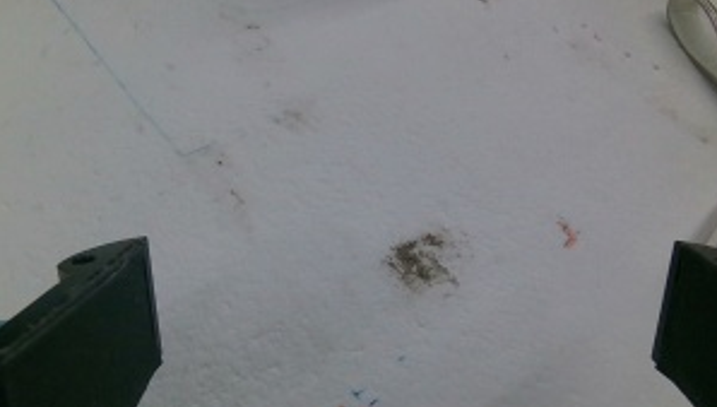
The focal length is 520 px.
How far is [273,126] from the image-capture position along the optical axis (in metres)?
0.194

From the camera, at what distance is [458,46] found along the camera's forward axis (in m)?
0.236

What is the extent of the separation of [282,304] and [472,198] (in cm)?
7.7

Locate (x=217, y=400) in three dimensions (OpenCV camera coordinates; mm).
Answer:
(-37, 52, 134)

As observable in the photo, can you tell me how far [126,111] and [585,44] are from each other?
205 mm

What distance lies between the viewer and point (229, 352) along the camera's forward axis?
0.142m

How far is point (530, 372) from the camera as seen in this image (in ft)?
0.494

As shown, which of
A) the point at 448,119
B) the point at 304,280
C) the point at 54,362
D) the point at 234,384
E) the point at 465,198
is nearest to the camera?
the point at 54,362

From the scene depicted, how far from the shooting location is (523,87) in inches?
8.89

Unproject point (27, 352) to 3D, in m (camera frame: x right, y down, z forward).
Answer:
(-0.037, 0.017, 0.057)

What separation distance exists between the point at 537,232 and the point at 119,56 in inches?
6.71

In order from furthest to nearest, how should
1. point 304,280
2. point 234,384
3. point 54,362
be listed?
point 304,280, point 234,384, point 54,362

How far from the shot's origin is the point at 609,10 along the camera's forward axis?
0.272 m

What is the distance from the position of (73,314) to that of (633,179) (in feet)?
0.652

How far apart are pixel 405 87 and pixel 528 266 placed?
88 mm

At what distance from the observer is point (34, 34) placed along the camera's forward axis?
8.12 inches

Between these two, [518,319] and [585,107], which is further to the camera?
[585,107]

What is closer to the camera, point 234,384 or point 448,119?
point 234,384

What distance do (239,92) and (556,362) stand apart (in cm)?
14.6

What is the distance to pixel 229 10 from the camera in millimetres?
230

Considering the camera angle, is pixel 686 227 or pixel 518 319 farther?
pixel 686 227

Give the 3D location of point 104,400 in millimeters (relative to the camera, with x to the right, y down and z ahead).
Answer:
(-36, 28, 73)

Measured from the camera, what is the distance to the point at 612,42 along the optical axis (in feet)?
0.835
